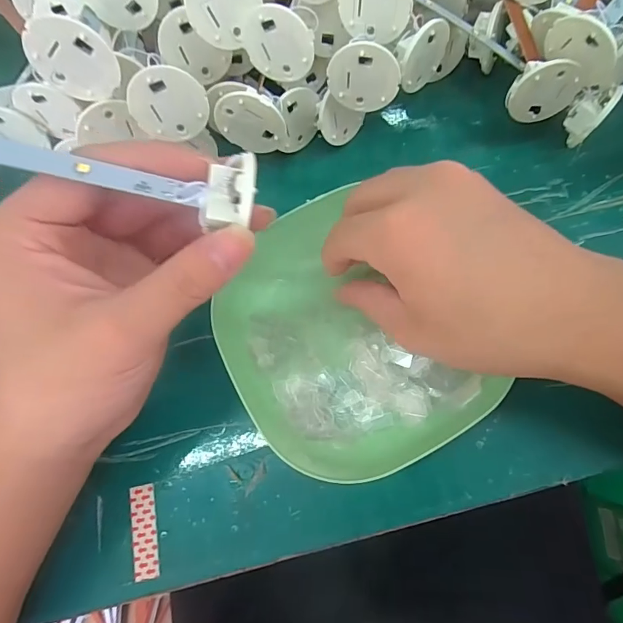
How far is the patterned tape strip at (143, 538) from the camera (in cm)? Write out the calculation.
Opposite edges: (141, 485), (147, 580)
Actual span ≈ 4.9 cm
Span in the image = √((147 − 141)² + (580 − 485)²) = 95 px
Focal length ≈ 420 px
Distance = focal length × actual span / span in the image = 420 × 4.9 / 95 = 21.7 cm
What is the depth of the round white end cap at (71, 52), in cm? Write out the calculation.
Opposite edges: (25, 26), (119, 84)
Actual span ≈ 5.3 cm
Span in the image = √((119 − 25)² + (84 − 26)²) = 110 px
Distance = focal length × actual span / span in the image = 420 × 5.3 / 110 = 20.2 cm
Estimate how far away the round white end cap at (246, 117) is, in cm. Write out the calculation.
Opposite edges: (214, 121), (285, 121)
Actual span ≈ 3.9 cm
Span in the image = 285 − 214 = 71 px
Distance = focal length × actual span / span in the image = 420 × 3.9 / 71 = 23.1 cm
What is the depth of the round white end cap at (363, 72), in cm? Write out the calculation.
Opposite edges: (326, 76), (401, 76)
Actual span ≈ 4.0 cm
Span in the image = 401 − 326 = 75 px
Distance = focal length × actual span / span in the image = 420 × 4.0 / 75 = 22.4 cm
